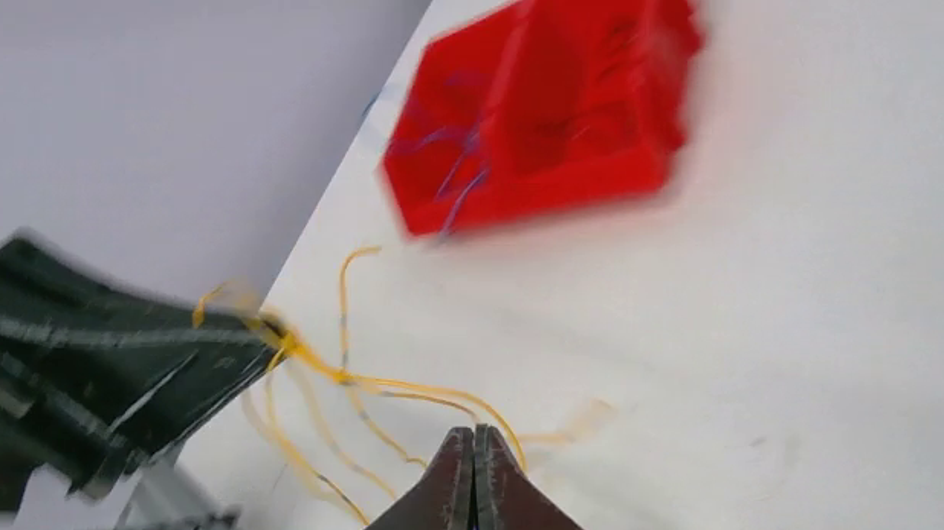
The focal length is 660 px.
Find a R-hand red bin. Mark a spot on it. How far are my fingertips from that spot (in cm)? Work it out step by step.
Where the fingertips would meet: at (475, 439), depth ≈ 14.9 cm
R-hand red bin: at (539, 129), depth ≈ 50.4 cm
Forward = object depth - fingertip depth = 50.4 - 14.9 = 35.5 cm
Right of the fingertips ≈ 4.6 cm
Down from the fingertips ≈ -19.5 cm
Distance = sqrt(forward^2 + right^2 + down^2) = sqrt(35.5^2 + 4.6^2 + (-19.5)^2) = 40.8 cm
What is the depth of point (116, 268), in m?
0.721
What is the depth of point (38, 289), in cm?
26.2
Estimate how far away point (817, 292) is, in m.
0.353
